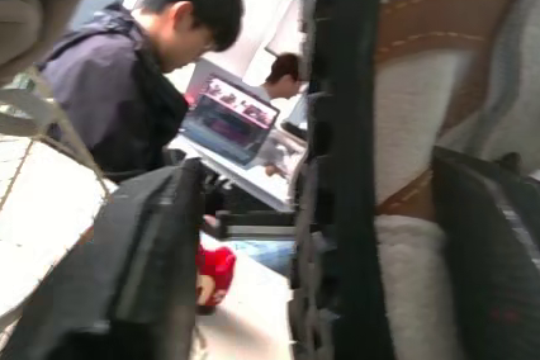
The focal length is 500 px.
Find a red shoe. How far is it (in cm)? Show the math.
Position in the image: (214, 264)
Edges: (216, 249), (216, 307)
Apparent size = 307 - 249 = 58 px
Actual size ≈ 5.9 cm
Depth = focal length · actual size / apparent size = 500 · 5.9 / 58 = 50.9 cm
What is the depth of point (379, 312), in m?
0.081
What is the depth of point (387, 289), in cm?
8.2
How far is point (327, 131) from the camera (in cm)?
8.7
